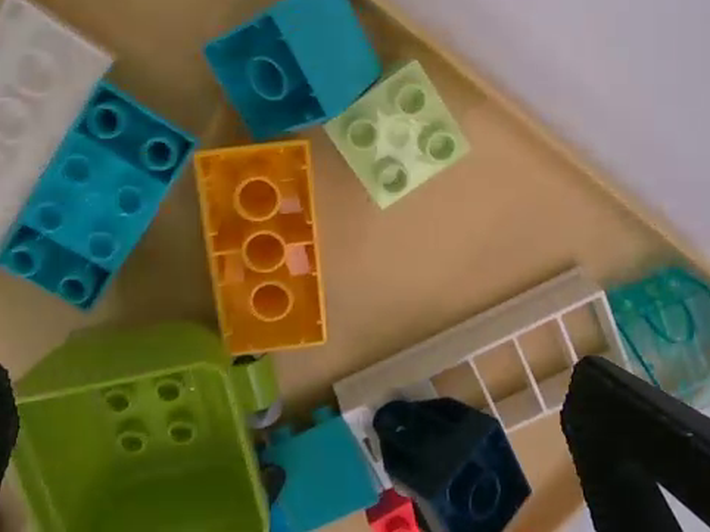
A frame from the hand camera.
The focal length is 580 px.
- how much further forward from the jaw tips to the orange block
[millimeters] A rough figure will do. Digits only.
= 78
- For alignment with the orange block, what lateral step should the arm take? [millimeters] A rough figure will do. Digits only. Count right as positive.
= -9
